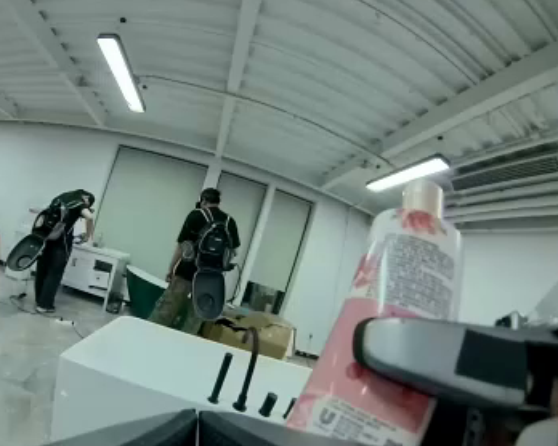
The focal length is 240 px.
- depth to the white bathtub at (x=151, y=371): 71 centimeters.
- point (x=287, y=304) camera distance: 407 centimeters.
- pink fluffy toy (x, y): Not in this picture.
